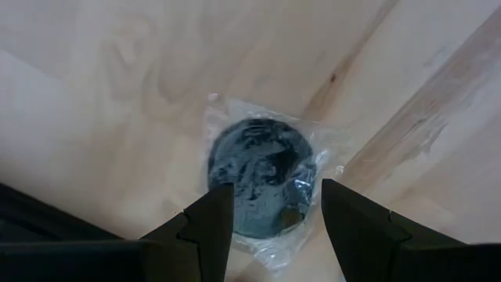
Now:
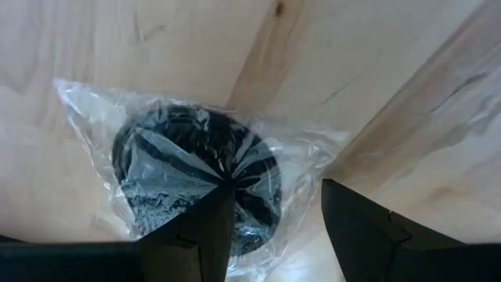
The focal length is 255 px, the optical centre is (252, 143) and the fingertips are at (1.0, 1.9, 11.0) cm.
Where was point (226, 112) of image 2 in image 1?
[297, 121]
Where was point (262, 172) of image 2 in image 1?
[304, 167]
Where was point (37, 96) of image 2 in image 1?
[181, 105]
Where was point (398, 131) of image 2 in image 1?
[384, 148]
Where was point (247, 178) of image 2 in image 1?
[296, 169]
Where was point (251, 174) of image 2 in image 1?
[299, 167]
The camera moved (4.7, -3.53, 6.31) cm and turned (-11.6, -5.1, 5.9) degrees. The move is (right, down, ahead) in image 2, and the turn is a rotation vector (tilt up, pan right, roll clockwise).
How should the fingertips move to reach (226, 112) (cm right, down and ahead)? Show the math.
In image 1: (297, 121)
Lens distortion: small
Corrected for the turn = (297, 121) rotated by (11.6, 5.1, -5.9) degrees = (318, 60)
Parallax in x = 318 - 226 = 92 px
Pixels from centre = 318 - 252 = 66 px
Depth = (focal length * move right - pixels from centre * move ahead) / parallax = (255 * 4.7 - 66 * 6.31) / 92 = (1198.5 - 416.46) / 92 = 782.04 / 92 = 8.5 cm
Right of the camera = (x - centre x) * depth / focal length = (226 - 252) * 8.5 / 255 = -0.9 cm
Down from the camera = (y - centre y) * depth / focal length = (112 - 143) * 8.5 / 255 = -1.0 cm
From the fingertips = (right, down, depth) - fingertips = (-0.9, -1.0, 8.5) - (1.0, 1.9, 11.0) = (-1.9, -2.9, -2.5) cm
If I closed now, would that point be between the fingertips? no
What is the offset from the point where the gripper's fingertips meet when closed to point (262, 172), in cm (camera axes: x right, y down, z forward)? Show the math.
In image 1: (304, 167)
Lens distortion: small
Corrected for the turn = (304, 167) rotated by (11.6, 5.1, -5.9) degrees = (328, 108)
Parallax in x = 328 - 262 = 66 px
Pixels from centre = 328 - 252 = 76 px
Depth = (focal length * move right - pixels from centre * move ahead) / parallax = (255 * 4.7 - 76 * 6.31) / 66 = (1198.5 - 479.56) / 66 = 718.94 / 66 = 10.9 cm
Right of the camera = (x - centre x) * depth / focal length = (262 - 252) * 10.9 / 255 = 0.4 cm
Down from the camera = (y - centre y) * depth / focal length = (172 - 143) * 10.9 / 255 = 1.2 cm
From the fingertips = (right, down, depth) - fingertips = (0.4, 1.2, 10.9) - (1.0, 1.9, 11.0) = (-0.6, -0.7, -0.1) cm
If I closed now, would that point be between the fingertips? yes
